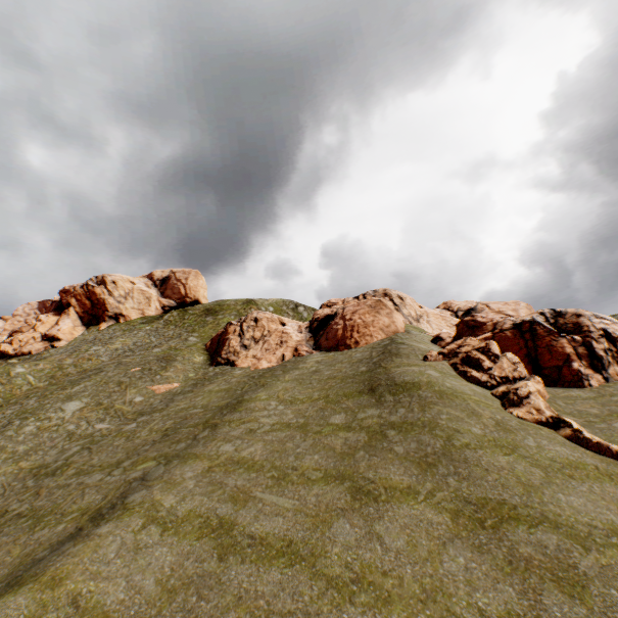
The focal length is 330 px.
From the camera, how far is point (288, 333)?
118 ft

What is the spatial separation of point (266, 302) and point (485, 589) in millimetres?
58310

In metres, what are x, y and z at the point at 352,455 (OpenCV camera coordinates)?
(1.75, 5.82, 13.02)

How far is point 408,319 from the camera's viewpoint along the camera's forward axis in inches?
2101

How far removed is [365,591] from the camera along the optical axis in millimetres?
7774

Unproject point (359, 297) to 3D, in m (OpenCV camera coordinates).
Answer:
(8.95, -1.94, 58.33)

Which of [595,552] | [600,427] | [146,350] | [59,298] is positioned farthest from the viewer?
[59,298]

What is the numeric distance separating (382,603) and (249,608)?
3.04 meters

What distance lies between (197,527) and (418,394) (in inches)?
435

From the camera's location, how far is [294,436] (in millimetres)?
15239

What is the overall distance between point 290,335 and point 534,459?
2577 centimetres

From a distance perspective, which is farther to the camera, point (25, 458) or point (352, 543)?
point (25, 458)

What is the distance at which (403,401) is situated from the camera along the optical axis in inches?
633

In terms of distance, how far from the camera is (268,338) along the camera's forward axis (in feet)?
122

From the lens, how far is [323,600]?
760 cm

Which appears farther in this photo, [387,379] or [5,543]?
[387,379]

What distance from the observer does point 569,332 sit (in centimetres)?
2316

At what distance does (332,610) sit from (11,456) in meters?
23.2

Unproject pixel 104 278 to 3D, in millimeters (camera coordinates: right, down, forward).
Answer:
(-39624, -5869, 63791)

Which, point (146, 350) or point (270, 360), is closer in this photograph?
point (270, 360)

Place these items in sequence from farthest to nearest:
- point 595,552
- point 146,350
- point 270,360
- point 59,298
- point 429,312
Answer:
point 59,298, point 429,312, point 146,350, point 270,360, point 595,552

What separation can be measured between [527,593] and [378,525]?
3.67 m

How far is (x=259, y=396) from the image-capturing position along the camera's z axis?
2115 cm
